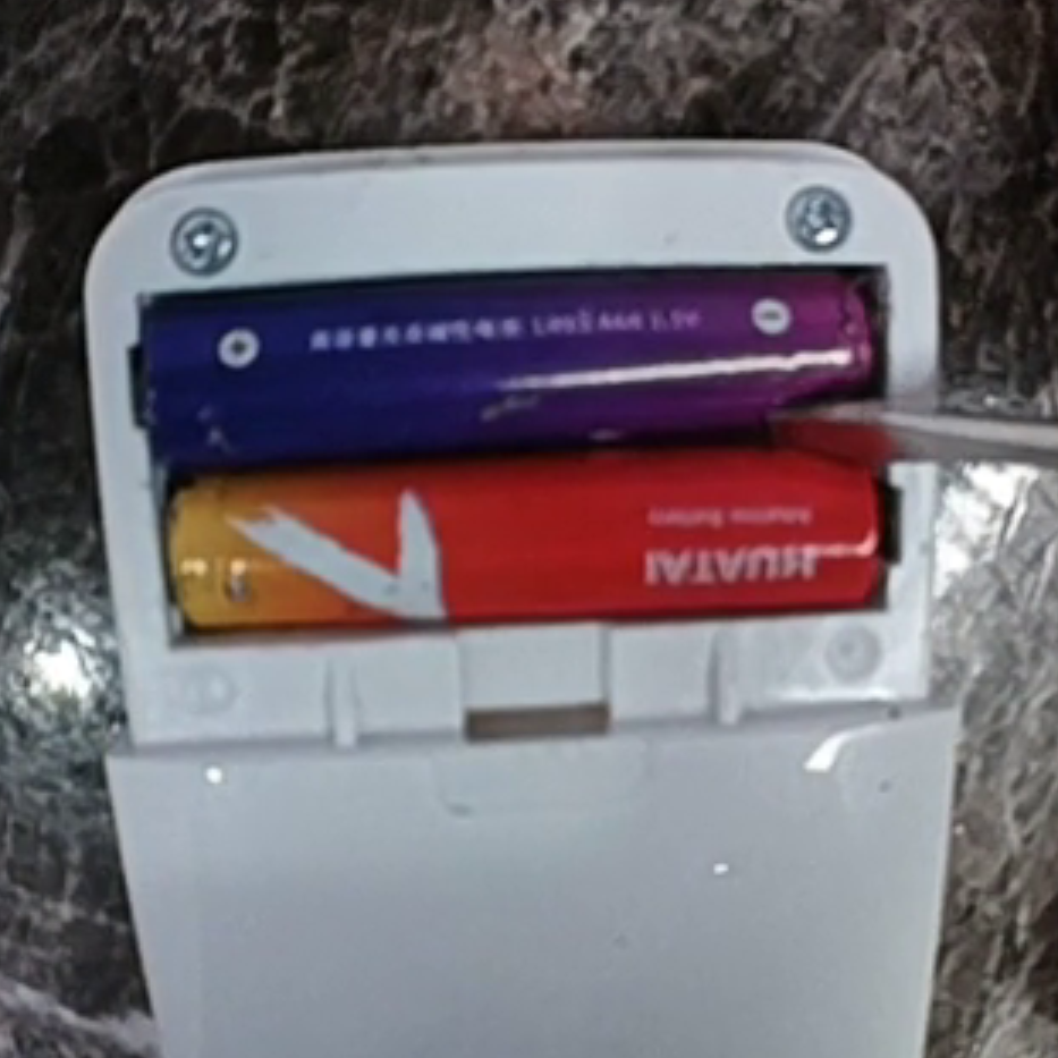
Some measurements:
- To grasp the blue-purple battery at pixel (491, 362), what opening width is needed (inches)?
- 0.4 inches
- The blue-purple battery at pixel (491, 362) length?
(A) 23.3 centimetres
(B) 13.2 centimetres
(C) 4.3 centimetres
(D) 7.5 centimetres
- (C)
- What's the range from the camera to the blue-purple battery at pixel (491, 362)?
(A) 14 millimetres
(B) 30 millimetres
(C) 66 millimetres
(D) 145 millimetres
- (C)
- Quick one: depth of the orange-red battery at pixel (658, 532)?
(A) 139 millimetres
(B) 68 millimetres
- (B)
